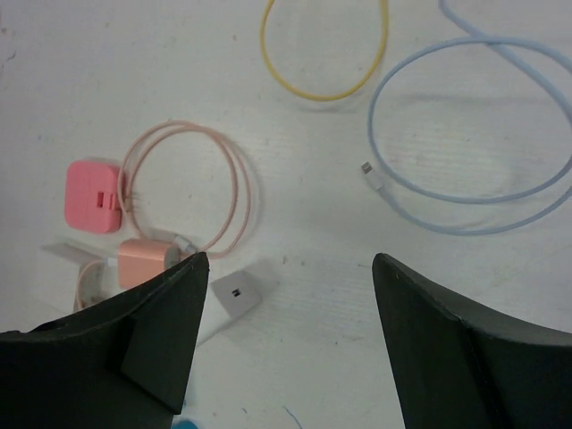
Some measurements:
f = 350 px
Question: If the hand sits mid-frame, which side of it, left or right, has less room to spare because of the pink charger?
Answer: left

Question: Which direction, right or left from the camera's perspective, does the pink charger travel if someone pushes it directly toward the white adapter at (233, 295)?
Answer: right

